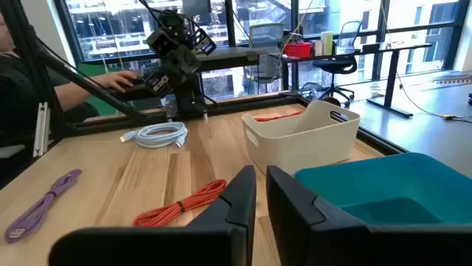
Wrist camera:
The gap between the jaw tips and the blue bin seen at (397, 189) is about 310 mm.
Relative to the end effector, the white bin seen at (302, 141) falls on the right.
The axial distance from the jaws to the white bin seen at (302, 141) is 259 mm.
